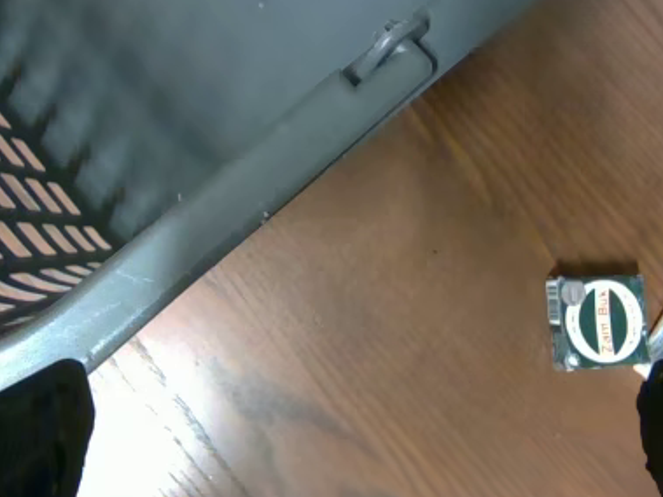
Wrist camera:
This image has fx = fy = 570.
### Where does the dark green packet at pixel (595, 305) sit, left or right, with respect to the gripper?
right

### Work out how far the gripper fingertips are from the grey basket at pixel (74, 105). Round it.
about 14 in

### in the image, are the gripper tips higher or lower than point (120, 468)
higher

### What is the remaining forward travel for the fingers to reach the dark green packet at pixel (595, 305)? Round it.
about 10 in

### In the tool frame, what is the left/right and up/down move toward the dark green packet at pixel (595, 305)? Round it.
right: 6 in, down: 7 in

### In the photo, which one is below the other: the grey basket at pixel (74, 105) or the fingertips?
the fingertips

